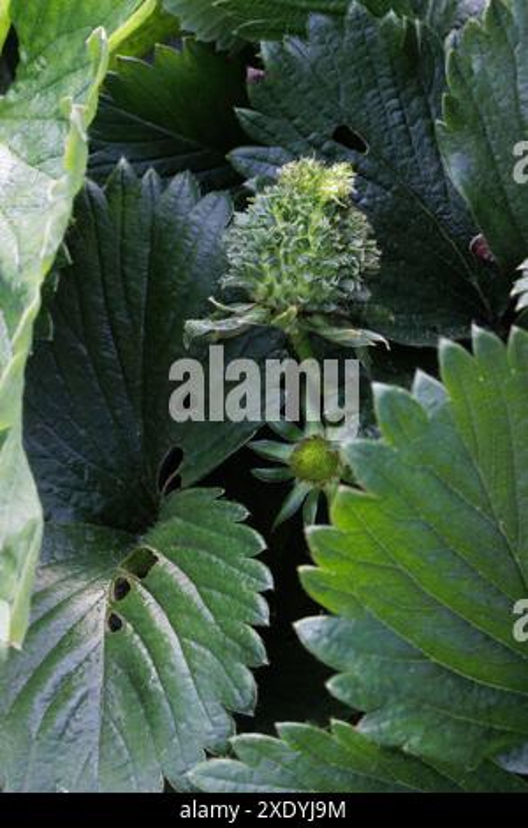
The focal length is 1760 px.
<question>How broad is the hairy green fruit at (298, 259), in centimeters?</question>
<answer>2.4 cm.</answer>
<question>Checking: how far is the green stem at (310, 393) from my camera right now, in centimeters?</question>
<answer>28.6 cm.</answer>
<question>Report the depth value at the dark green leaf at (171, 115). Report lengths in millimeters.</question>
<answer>334 mm.</answer>
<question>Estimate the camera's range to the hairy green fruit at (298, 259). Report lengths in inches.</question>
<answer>10.9 in.</answer>
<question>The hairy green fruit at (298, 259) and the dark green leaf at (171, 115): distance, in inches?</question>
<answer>2.8 in.</answer>
